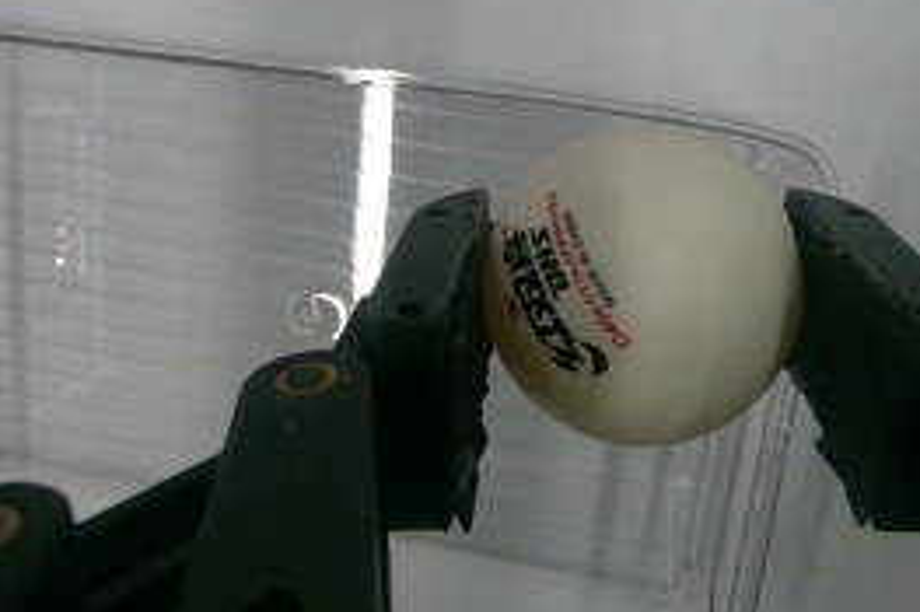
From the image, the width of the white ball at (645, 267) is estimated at 3.5 cm.
